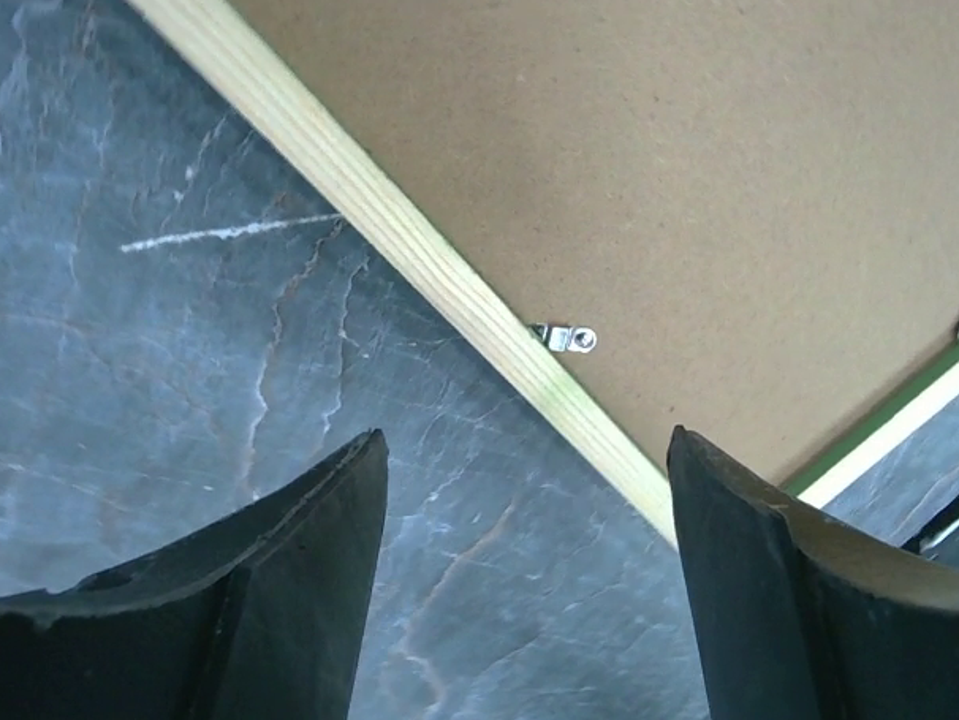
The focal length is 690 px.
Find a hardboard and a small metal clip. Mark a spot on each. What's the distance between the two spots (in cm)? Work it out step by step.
Hardboard: pixel (735, 168), depth: about 21.0 cm
Small metal clip: pixel (562, 337), depth: about 22.0 cm
Gap in the image plane: about 7.4 cm
Depth gap = 22.0 - 21.0 = 1.0 cm
Total distance = sqrt(gap in the image plane^2 + depth gap^2) = sqrt(7.4^2 + 1.0^2) = 7.5 cm
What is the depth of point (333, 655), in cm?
10.8
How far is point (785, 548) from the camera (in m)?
0.085
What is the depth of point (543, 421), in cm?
24.3
